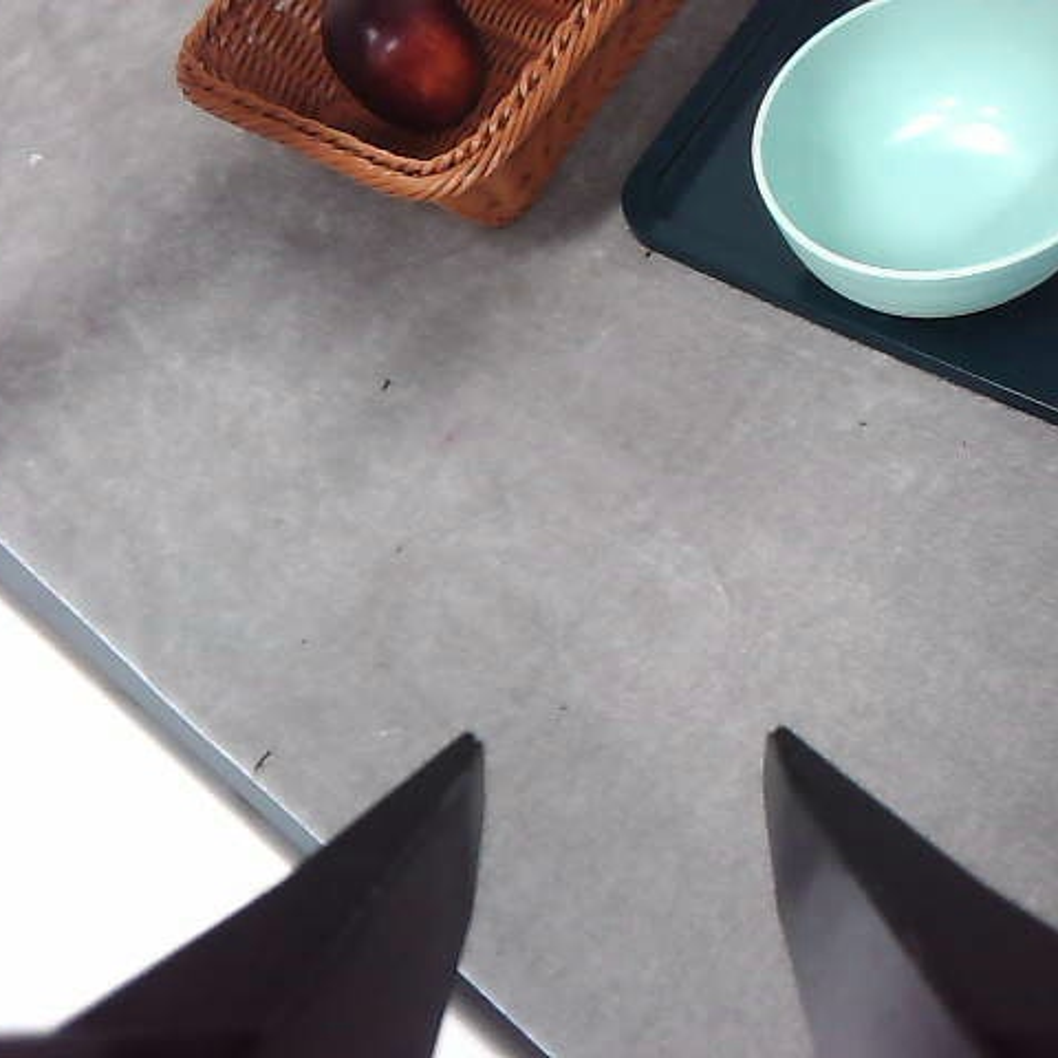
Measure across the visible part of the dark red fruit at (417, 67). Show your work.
True span ≈ 6.4 cm
Endpoints: (331, 67), (483, 67)
Span in pixels = 483 - 331 = 152 px
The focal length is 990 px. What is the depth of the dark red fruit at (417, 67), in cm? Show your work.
Depth = focal length * true span / span in pixels = 990 * 6.4 / 152 = 41.7 cm
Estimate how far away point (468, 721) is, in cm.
34.9
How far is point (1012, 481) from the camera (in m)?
0.327
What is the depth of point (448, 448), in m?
0.397
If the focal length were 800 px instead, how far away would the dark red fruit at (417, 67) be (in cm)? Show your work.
Depth = focal length * true span / span in pixels = 800 * 6.4 / 152 = 33.7 cm
